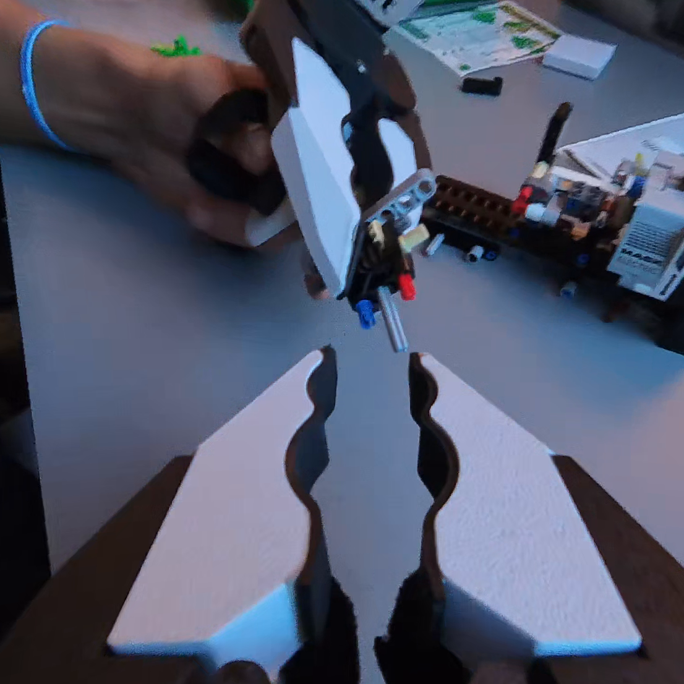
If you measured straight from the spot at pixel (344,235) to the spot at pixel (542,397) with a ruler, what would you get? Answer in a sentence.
The distance separating the spot at pixel (344,235) and the spot at pixel (542,397) is roughly 13.1 cm.
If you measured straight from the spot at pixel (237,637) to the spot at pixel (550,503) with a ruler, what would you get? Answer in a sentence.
The distance separating the spot at pixel (237,637) and the spot at pixel (550,503) is roughly 5.3 cm.
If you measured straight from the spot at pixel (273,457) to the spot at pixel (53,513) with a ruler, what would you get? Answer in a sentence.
The distance separating the spot at pixel (273,457) and the spot at pixel (53,513) is roughly 15.5 cm.
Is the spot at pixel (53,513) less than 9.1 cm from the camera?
No.
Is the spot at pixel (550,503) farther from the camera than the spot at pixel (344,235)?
No.
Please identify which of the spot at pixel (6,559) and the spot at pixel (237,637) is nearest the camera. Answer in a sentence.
Depth-wise, of the spot at pixel (6,559) and the spot at pixel (237,637), the nearer is the spot at pixel (237,637).
